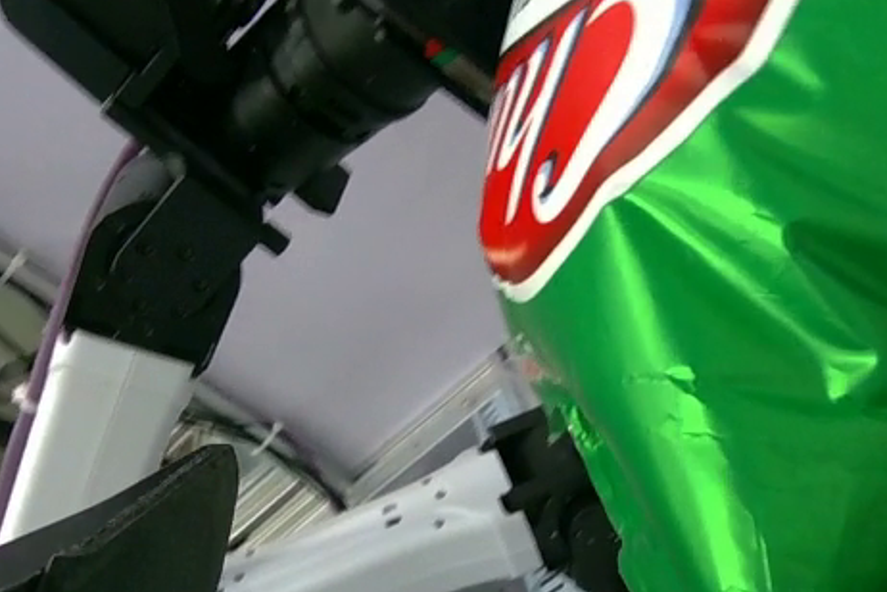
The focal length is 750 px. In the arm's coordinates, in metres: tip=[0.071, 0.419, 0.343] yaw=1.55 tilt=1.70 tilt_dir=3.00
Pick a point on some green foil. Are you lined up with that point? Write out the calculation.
Green foil: pixel (753, 362)
Going straight down, the gripper lands: below the picture
Error right in the picture: about 0.066 m
Error up in the picture: about -0.048 m, after correcting for the viewing angle (in raw pixels, the point is above the landing spot)
Picture right, in the arm's axes = (cos(yaw), sin(yaw)) = (cos(1.55), sin(1.55)) = (0.021, 1.000)
Picture up, in the arm's axes = (-sin(yaw), cos(yaw)) = (-1.000, 0.021)
Move = error right * picture right + error up * picture up = 0.066 * (0.021, 1.000) + (-0.048) * (-1.000, 0.021) = (0.049, 0.065) m
Goal = tip + move = (0.071, 0.419) + (0.049, 0.065) = (0.120, 0.484) m
Distance to move = sqrt(0.049^2 + 0.065^2) = 0.081 m
Lined up (within 0.02 m)? 0.081 >= 0.02, so no
